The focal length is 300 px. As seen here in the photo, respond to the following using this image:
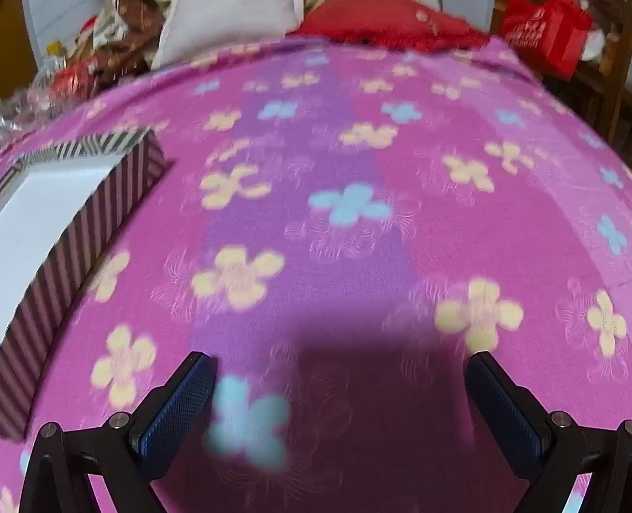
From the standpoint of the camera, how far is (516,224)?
153 mm

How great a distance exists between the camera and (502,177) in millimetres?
181

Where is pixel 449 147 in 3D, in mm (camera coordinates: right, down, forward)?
(102, -86, 204)

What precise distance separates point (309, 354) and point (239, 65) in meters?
0.429

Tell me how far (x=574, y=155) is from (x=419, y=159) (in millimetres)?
200

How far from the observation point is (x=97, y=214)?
145mm

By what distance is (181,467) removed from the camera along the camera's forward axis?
0.286ft

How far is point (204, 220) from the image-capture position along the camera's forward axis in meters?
0.168

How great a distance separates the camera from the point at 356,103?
0.253 m

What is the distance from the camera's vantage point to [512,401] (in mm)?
66

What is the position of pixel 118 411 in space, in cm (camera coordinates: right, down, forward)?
(-9.3, 6.9, 10.1)

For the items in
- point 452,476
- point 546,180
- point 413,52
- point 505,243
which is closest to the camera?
point 452,476

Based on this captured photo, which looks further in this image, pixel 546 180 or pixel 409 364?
pixel 546 180

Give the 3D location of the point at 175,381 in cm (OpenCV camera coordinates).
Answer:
(-4.7, 4.0, 8.5)

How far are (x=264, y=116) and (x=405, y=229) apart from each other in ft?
0.576

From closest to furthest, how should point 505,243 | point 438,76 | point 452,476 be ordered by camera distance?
point 452,476
point 505,243
point 438,76

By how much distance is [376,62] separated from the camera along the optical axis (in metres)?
0.345

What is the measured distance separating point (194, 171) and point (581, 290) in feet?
0.882

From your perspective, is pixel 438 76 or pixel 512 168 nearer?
pixel 512 168

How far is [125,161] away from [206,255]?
0.091m

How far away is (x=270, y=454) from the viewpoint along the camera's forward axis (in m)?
0.092

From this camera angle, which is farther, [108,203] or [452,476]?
[108,203]

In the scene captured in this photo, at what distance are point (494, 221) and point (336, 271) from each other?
10.2cm
